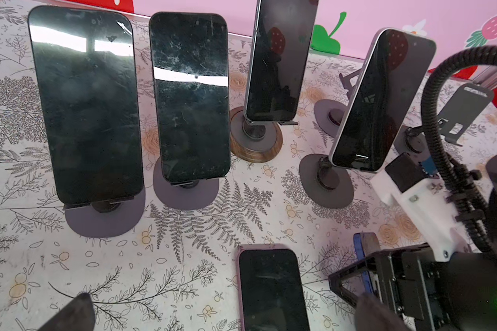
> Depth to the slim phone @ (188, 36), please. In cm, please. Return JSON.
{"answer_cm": 23.8}
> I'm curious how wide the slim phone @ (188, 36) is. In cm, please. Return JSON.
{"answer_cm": 6.9}
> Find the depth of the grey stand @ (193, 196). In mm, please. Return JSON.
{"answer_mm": 326}
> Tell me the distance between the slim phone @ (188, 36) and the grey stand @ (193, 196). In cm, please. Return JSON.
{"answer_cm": 17.1}
